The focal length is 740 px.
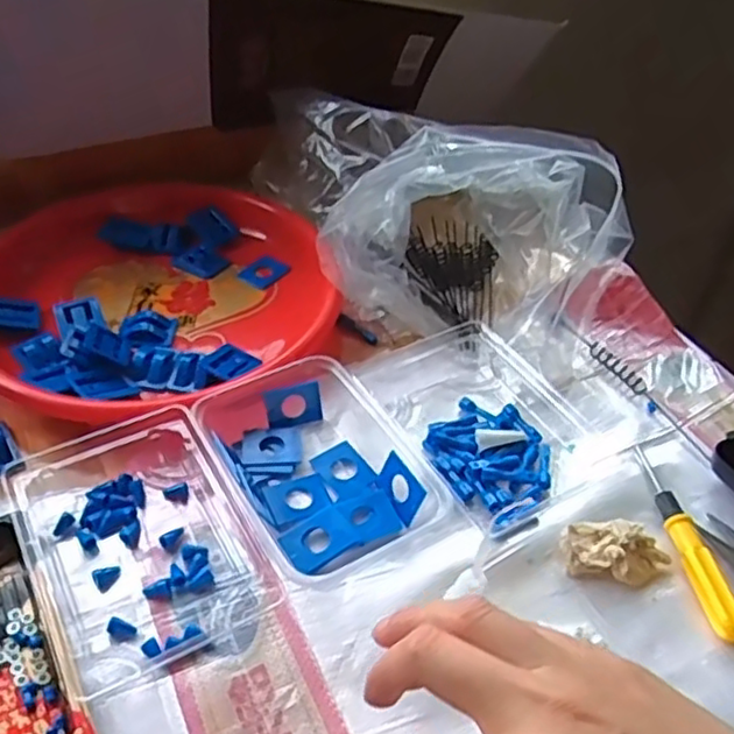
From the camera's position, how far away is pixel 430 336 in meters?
0.612

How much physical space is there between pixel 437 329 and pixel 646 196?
3.377 ft

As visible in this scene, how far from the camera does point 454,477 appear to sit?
50.5 centimetres

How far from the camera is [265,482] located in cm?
49.7

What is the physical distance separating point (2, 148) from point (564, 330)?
570 millimetres

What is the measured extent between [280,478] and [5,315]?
276mm

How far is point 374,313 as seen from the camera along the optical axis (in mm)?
617

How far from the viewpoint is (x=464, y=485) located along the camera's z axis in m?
0.500

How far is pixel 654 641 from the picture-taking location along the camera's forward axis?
0.428m

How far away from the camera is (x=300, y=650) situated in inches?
16.36

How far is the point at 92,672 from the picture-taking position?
396mm

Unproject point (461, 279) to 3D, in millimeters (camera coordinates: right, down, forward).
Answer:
(87, -80, 676)

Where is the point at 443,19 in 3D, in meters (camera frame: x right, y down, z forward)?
(0.074, -0.338, 0.720)

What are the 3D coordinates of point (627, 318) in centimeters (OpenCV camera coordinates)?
(22.9, -4.2, 65.1)

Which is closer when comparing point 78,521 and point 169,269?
point 78,521

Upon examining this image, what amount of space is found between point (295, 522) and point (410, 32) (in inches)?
20.09

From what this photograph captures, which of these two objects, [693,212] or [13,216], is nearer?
[13,216]

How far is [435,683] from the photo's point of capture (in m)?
0.246

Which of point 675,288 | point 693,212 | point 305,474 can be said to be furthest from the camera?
point 675,288

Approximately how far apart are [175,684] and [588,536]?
25.9 centimetres

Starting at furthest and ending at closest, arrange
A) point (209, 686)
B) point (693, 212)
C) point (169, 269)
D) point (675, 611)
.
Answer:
point (693, 212)
point (169, 269)
point (675, 611)
point (209, 686)

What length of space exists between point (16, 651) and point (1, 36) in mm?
555

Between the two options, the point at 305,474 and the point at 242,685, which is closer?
the point at 242,685
